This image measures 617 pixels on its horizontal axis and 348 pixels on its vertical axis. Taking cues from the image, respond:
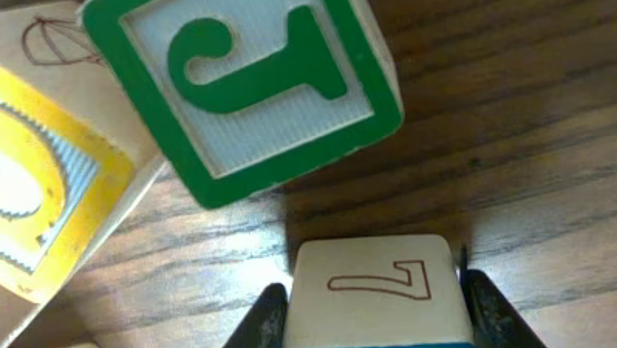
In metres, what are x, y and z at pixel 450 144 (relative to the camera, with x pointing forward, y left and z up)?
(0.094, -0.027, 0.006)

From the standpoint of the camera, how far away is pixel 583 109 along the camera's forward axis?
8.8cm

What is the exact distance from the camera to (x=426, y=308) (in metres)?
0.08

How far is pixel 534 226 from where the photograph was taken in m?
0.10

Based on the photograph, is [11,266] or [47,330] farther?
[47,330]

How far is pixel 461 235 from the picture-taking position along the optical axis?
0.10 metres

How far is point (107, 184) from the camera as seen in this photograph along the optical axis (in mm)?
70

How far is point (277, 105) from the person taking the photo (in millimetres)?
61

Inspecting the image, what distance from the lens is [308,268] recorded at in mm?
96

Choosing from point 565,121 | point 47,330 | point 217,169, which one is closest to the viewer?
point 217,169

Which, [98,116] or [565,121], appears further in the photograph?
[565,121]

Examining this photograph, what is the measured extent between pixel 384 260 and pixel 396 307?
1.3 cm

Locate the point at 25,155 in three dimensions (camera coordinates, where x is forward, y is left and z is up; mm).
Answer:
(69, 36, 3)

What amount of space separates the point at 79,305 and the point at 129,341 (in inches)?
0.54

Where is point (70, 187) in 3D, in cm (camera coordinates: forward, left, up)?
(7.0, 3.1, -0.2)

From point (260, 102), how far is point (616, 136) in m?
0.07

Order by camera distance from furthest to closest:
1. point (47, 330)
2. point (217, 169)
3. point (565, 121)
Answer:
point (47, 330) → point (565, 121) → point (217, 169)

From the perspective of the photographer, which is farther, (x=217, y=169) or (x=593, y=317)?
(x=593, y=317)

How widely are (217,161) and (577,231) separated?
76mm

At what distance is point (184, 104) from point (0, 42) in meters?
0.03

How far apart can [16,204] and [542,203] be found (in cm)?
9.0

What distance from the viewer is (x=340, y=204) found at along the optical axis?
102 millimetres

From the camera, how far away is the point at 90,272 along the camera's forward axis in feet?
0.38
